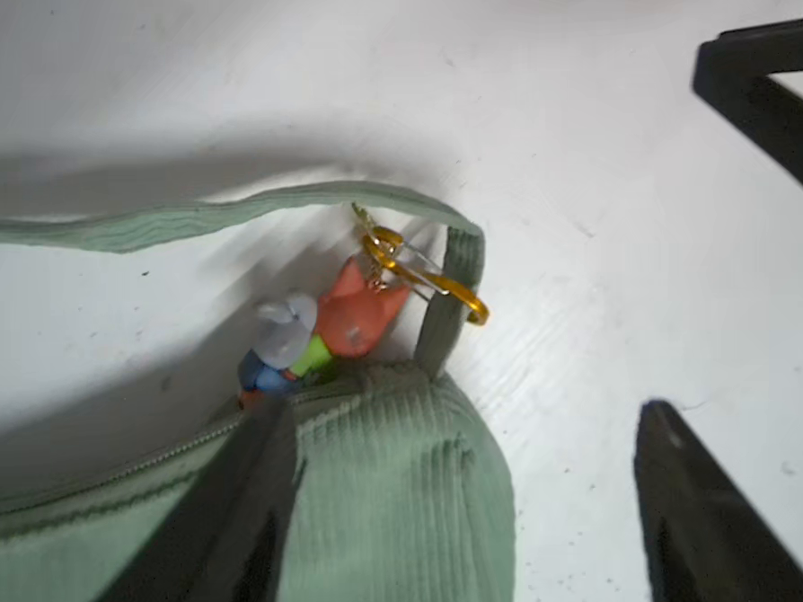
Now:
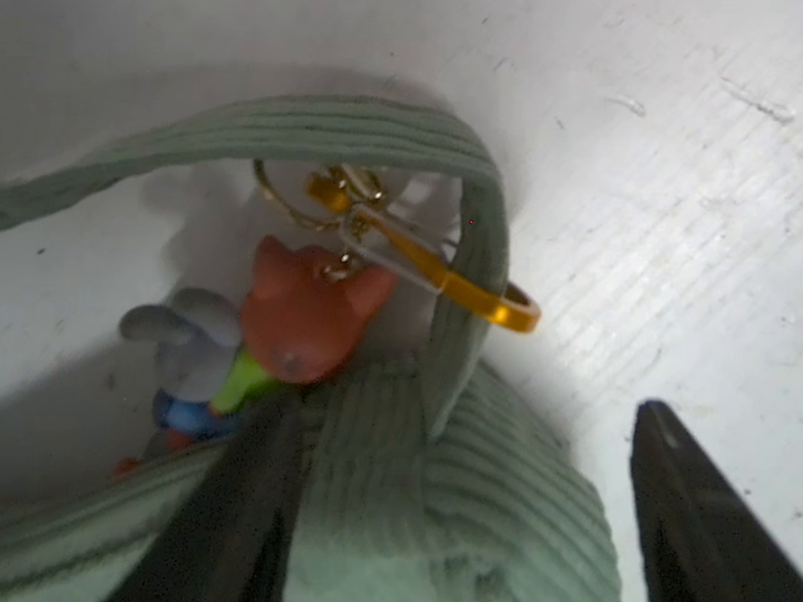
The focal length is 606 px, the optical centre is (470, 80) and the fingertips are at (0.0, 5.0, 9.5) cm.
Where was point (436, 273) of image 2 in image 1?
[442, 281]
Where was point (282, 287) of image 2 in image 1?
[353, 289]
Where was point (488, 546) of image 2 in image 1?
[469, 435]
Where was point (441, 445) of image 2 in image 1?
[442, 381]
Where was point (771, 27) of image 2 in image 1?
[587, 188]
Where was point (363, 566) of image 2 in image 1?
[404, 445]
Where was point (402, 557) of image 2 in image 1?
[429, 437]
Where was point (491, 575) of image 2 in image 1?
[469, 452]
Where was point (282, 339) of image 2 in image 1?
[347, 324]
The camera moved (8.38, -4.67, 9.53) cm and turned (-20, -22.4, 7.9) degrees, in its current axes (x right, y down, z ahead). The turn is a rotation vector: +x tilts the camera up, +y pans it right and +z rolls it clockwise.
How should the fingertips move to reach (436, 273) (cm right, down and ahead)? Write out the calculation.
Same point in image 1: (442, 281)
Lens distortion: small
Without the rotation = (442, 281) rotated by (20, 22.4, -7.9) degrees = (699, 51)
Shift in x = 699 - 436 = 263 px
Pixels from centre = 699 - 470 = 229 px
Depth = (focal length × move right - pixels from centre × move ahead) / shift = (606 × 8.38 - 229 × 9.53) / 263 = (5078.28 - 2182.37) / 263 = 2895.91 / 263 = 11.0 cm
Right of the camera ≈ -0.6 cm
Down from the camera ≈ 3.3 cm
Offset = (right, down, depth) - fingertips = (-0.6, 3.3, 11.0) - (0.0, 5.0, 9.5) = (-0.6, -1.7, 1.5) cm
Between the fingers? no
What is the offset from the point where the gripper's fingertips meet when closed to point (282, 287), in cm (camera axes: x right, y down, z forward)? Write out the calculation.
Same point in image 1: (353, 289)
Lens distortion: small
Without the rotation = (353, 289) rotated by (20, 22.4, -7.9) degrees = (609, 66)
Shift in x = 609 - 282 = 327 px
Pixels from centre = 609 - 470 = 139 px
Depth = (focal length × move right - pixels from centre × move ahead) / shift = (606 × 8.38 - 139 × 9.53) / 327 = (5078.28 - 1324.67) / 327 = 3753.61 / 327 = 11.5 cm
Right of the camera ≈ -3.6 cm
Down from the camera ≈ 3.7 cm
Offset = (right, down, depth) - fingertips = (-3.6, 3.7, 11.5) - (0.0, 5.0, 9.5) = (-3.6, -1.3, 2.0) cm
Between the fingers? no
